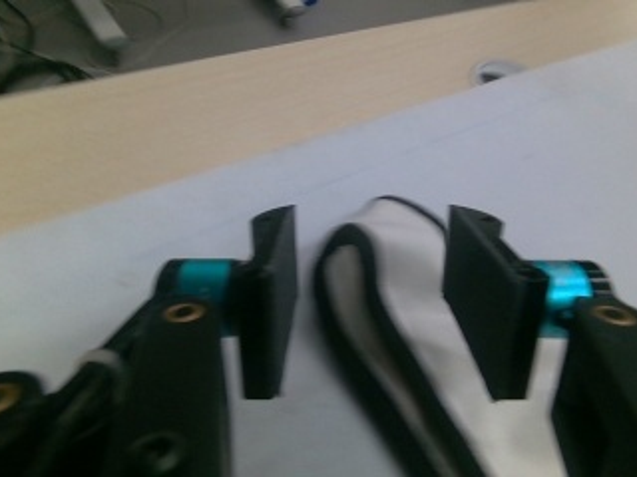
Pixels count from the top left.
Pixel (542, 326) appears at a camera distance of 79 mm.
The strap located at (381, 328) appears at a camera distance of 146 mm.
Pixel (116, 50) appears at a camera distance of 1198 mm.
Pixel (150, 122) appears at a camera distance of 202 mm.
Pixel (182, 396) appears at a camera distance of 56 mm.
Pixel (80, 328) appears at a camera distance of 133 mm.
